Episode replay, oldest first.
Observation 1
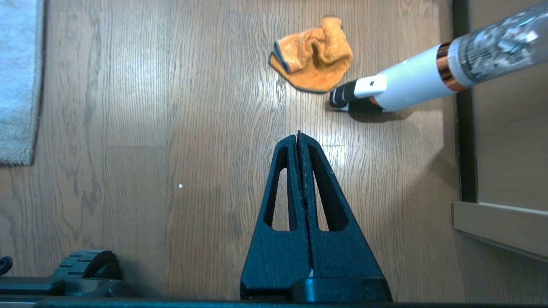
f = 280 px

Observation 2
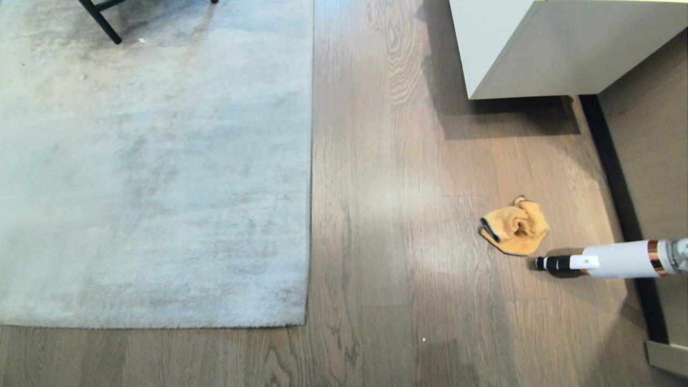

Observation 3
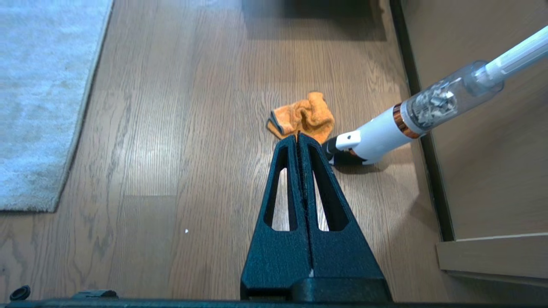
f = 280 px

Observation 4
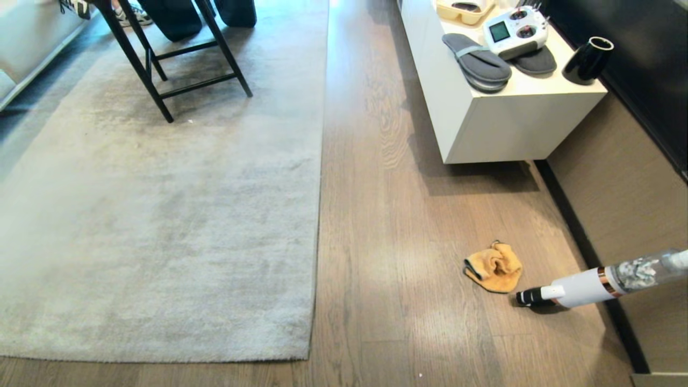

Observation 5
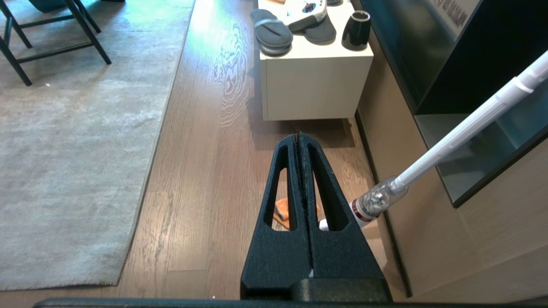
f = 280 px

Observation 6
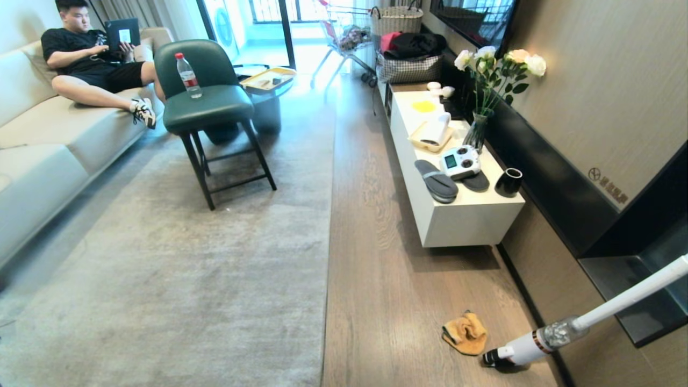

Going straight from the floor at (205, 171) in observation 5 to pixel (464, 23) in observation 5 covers 0.948m.
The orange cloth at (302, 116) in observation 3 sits 0.714m from the camera.
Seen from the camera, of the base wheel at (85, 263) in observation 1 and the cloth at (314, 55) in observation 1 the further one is the cloth.
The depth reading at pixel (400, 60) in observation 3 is 0.849m.
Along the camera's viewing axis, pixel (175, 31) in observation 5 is 1.738m out.
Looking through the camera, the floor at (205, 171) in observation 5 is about 1.128m away.
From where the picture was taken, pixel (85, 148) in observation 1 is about 0.581m away.
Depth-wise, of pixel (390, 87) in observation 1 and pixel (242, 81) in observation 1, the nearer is pixel (390, 87) in observation 1.
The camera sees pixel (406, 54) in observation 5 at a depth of 0.823m.
